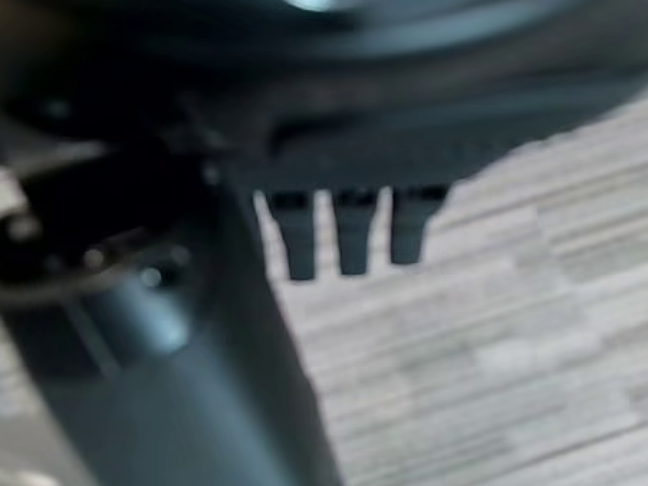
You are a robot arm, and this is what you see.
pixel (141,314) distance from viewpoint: 5 cm
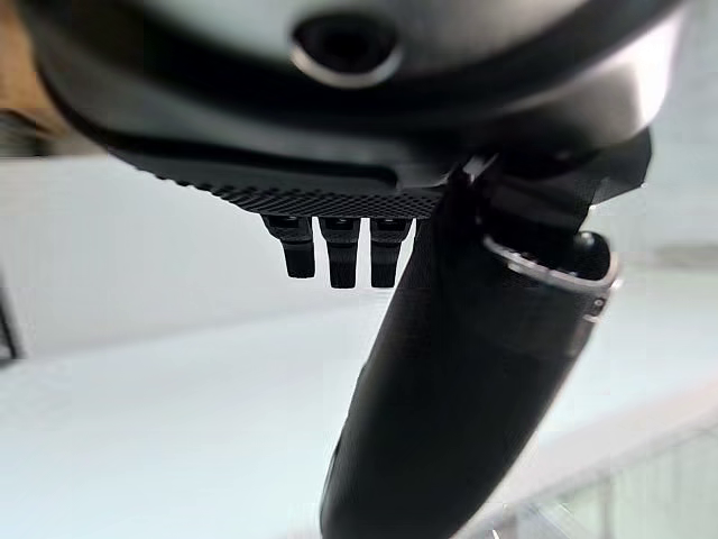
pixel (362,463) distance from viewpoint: 8 cm
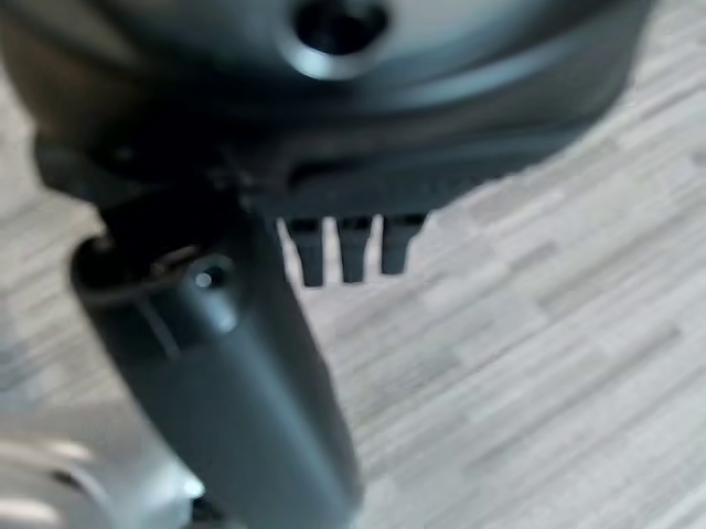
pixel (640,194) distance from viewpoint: 60 cm
